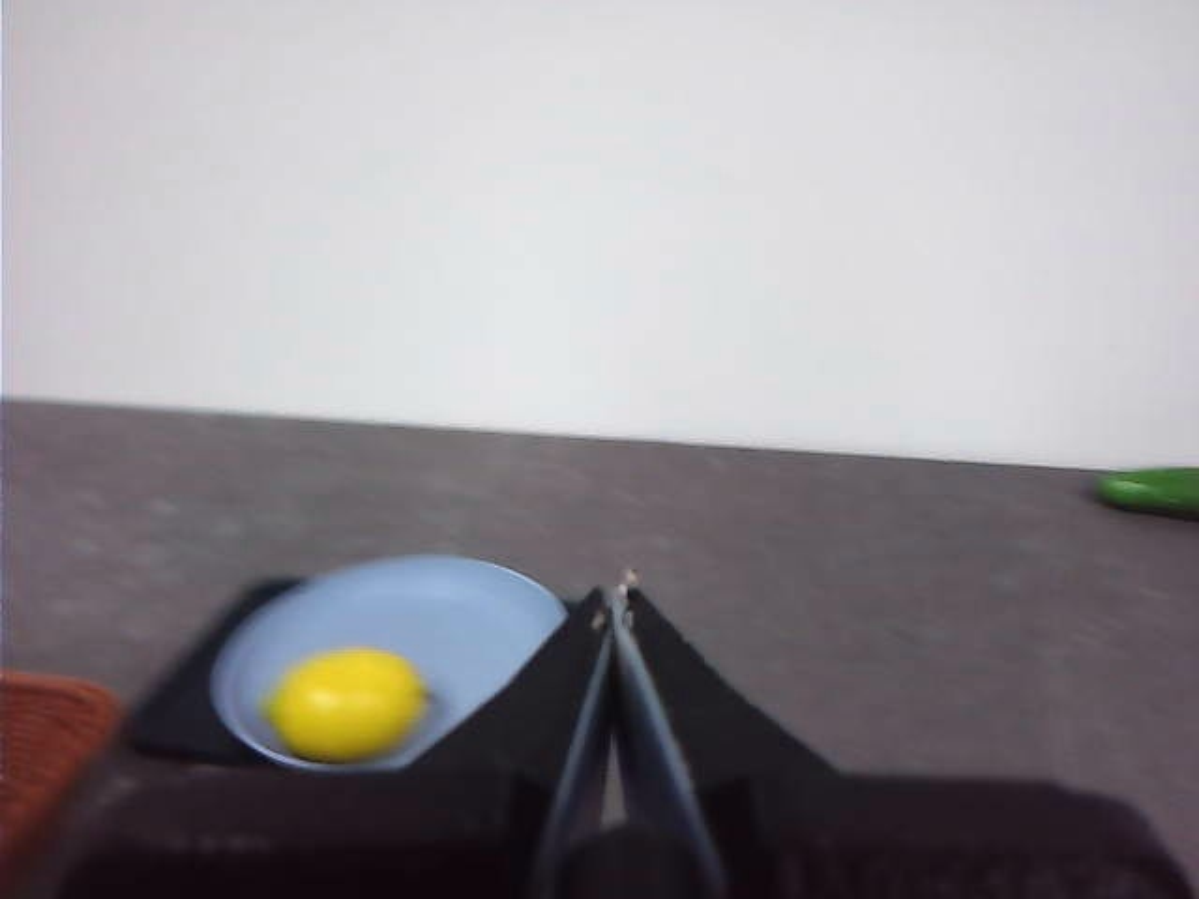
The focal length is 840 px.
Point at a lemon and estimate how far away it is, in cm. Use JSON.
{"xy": [347, 703], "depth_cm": 42.3}
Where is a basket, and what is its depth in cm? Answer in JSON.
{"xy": [57, 720], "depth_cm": 41.8}
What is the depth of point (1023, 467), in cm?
79.2
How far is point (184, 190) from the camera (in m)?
0.794
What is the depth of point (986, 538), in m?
0.677
